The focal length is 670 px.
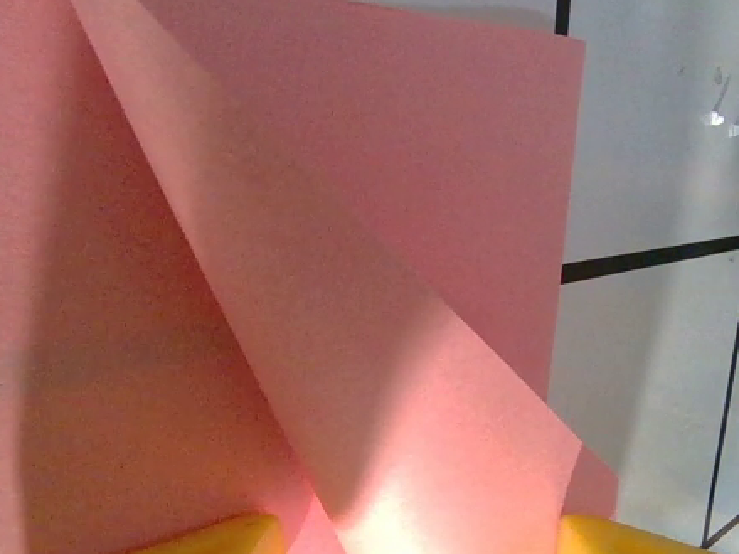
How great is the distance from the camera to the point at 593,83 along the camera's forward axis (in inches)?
4.80

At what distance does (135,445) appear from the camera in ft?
0.257

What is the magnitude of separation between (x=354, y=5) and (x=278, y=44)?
0.013 metres

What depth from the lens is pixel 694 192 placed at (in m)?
0.155

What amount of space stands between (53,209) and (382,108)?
0.146 feet

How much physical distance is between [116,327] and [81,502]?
2.0 centimetres

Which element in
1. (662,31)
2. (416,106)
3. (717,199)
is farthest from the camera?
(717,199)

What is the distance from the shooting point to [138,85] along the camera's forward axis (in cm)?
6.8

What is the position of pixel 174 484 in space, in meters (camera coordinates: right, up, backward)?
(-0.024, -0.026, -0.082)

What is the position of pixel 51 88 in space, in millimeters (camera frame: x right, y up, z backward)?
(-31, 18, -67)

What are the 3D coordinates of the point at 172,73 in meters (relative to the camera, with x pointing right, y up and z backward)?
(-0.019, 0.020, -0.067)

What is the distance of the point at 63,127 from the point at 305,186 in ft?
0.080

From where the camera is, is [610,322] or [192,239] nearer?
[192,239]

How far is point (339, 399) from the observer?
80mm

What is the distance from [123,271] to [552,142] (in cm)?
7.7

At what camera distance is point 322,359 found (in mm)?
78

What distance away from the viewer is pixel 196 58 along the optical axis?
7.5 centimetres

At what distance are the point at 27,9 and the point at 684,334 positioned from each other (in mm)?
156

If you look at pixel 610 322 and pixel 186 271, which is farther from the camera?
pixel 610 322

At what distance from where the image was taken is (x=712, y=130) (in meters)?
0.156

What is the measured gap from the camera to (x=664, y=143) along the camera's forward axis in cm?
14.2

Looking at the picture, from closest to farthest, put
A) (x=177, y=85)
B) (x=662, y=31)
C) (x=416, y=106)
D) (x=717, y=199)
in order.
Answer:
(x=177, y=85) < (x=416, y=106) < (x=662, y=31) < (x=717, y=199)

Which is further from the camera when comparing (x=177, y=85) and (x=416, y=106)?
(x=416, y=106)
